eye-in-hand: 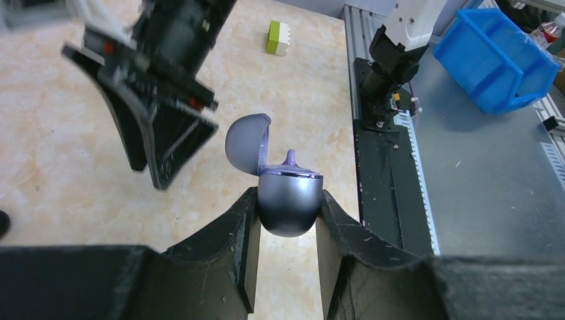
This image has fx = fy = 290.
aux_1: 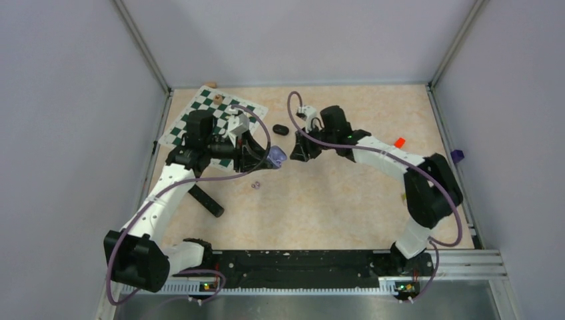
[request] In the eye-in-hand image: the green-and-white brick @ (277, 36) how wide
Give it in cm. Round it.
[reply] approx. 4 centimeters
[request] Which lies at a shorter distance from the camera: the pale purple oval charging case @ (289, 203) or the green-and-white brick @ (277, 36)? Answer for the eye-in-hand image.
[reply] the pale purple oval charging case
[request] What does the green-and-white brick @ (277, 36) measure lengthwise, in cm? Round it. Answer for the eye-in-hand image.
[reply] approx. 7 centimeters
